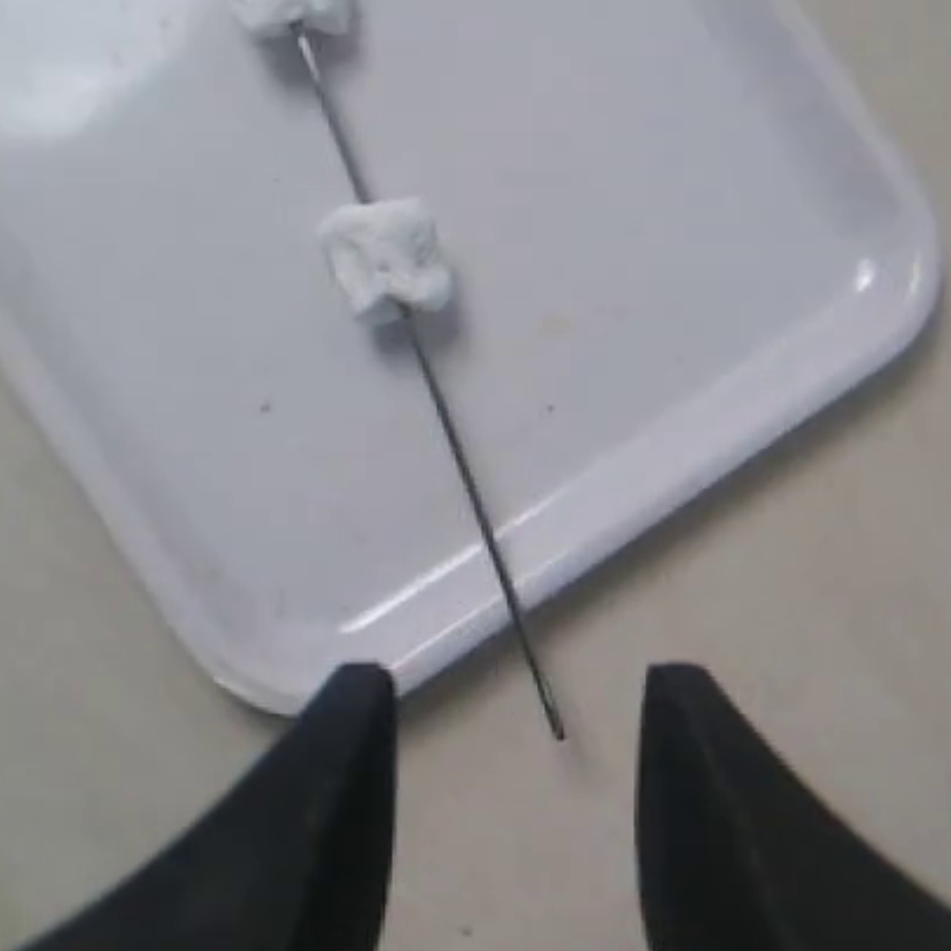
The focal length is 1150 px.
Q: I'm aiming for the tray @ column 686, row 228: left or right from here?
A: Right.
Q: Looking at this photo, what's the depth of the tray?
A: ~27.2 cm.
Q: Where does the tray lie vertically with respect to the gripper's line of approach, according to the wrist camera?
A: Up by 2.3 cm.
